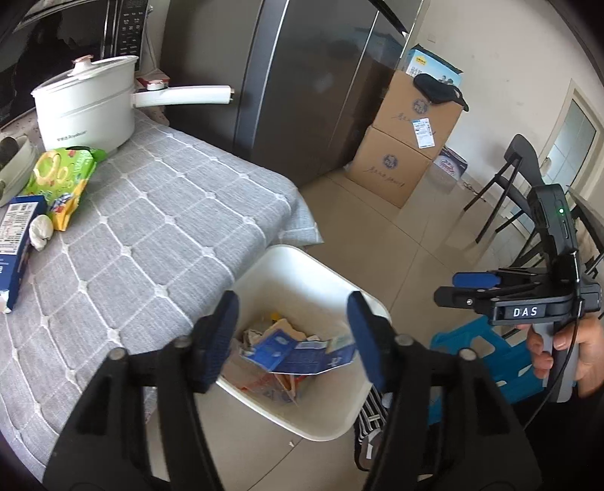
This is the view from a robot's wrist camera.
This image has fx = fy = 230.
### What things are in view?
A white pot, a green and yellow packet, a blue box, a grey tablecloth, a white bin, a fridge, cardboard boxes, dark chairs, a blue stool and a hand-held gripper.

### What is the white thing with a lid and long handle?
A cooking pot

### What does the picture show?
A gripper is held over a white bin of rubbish beside a cloth-covered table, with a fridge, stacked boxes and another hand-held device nearby.

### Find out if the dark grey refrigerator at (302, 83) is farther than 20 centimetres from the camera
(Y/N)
Y

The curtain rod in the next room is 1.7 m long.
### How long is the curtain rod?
1.7 m

